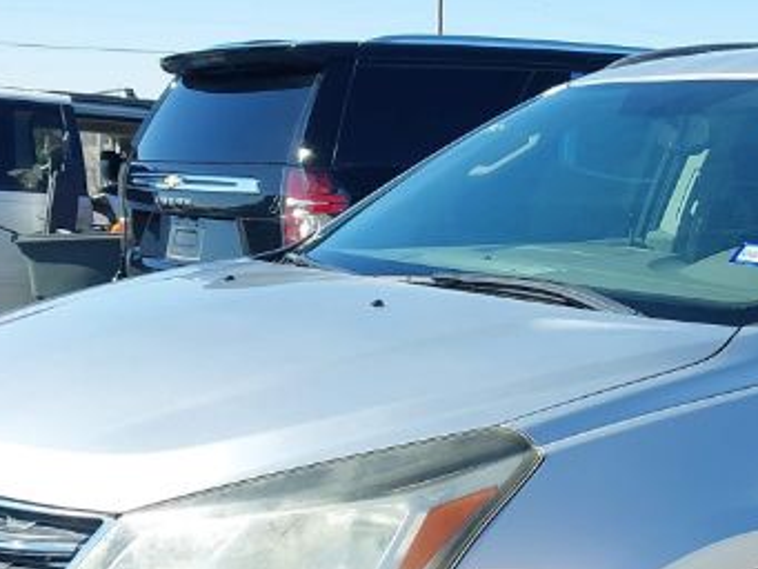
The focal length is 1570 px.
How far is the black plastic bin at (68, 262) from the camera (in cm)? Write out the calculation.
Endpoints: (27, 268), (122, 246)
Real span ≈ 35.7 cm
Span in pixels = √((122 − 27)² + (268 − 246)²) = 98 px
Distance = focal length × real span ÷ span in pixels = 1570 × 35.7 ÷ 98 = 571.9 cm
